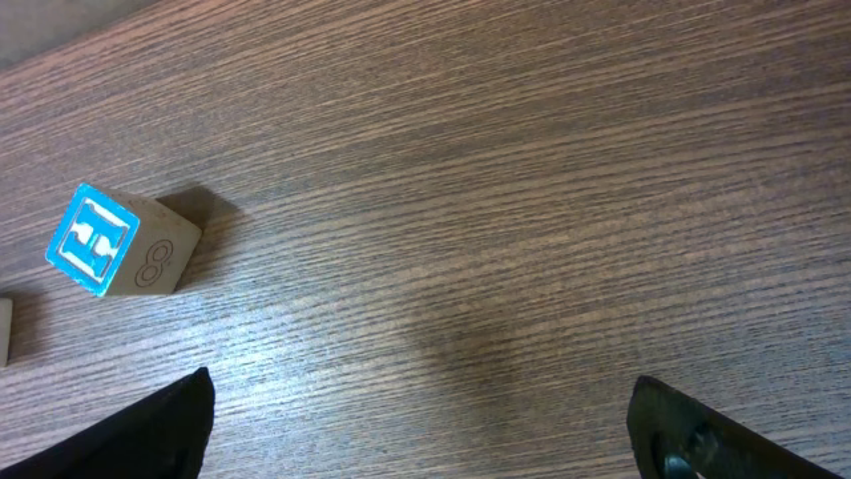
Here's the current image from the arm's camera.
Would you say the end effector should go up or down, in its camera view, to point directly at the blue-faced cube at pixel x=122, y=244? up
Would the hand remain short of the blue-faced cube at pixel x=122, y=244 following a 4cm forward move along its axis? yes
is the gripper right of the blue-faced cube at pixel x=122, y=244 yes
